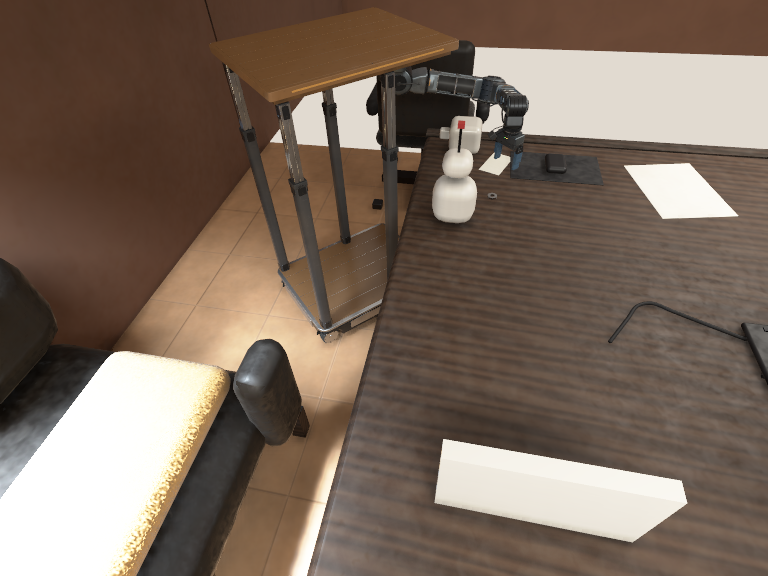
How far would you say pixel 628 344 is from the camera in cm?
133.6

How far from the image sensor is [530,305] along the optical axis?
145.7cm

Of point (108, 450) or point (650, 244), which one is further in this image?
point (650, 244)

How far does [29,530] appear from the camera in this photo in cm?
113.9

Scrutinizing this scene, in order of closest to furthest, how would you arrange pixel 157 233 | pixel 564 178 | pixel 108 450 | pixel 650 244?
1. pixel 108 450
2. pixel 650 244
3. pixel 564 178
4. pixel 157 233

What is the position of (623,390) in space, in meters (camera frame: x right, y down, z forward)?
(0.674, 0.288, 1.229)

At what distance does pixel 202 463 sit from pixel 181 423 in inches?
6.18

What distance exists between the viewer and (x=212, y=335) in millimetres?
2381

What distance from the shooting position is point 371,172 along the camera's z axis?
346.3cm

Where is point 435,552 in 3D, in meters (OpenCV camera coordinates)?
(0.114, 0.587, 0.970)

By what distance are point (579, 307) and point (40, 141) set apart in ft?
7.272

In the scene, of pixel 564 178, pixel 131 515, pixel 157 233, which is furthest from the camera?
pixel 157 233

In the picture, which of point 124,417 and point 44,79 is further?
point 44,79

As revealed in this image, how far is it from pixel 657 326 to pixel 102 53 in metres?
2.607

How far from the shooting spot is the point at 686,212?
5.793ft

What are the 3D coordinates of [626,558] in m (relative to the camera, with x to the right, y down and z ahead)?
(0.527, 0.588, 0.950)

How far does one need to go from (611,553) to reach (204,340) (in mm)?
2052

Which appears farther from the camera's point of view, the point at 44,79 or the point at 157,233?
the point at 157,233

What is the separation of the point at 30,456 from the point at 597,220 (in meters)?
2.180

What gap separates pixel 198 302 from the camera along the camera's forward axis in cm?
255.4

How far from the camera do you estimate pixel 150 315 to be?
2.497m

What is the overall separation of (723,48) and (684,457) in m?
5.736

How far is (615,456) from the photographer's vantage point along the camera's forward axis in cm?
110.2
